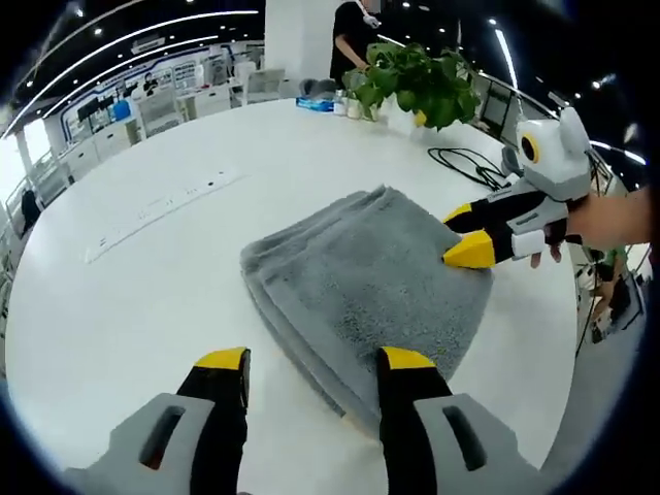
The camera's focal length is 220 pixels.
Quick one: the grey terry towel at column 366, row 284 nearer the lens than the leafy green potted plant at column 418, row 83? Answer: yes
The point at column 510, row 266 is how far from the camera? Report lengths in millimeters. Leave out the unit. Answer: 222
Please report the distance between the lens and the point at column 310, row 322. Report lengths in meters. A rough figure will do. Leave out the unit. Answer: 0.13
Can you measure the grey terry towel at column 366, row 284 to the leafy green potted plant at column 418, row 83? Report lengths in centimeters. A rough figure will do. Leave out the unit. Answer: 52
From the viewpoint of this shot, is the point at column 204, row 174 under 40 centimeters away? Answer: yes
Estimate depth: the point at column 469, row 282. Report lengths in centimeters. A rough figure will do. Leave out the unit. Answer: 16
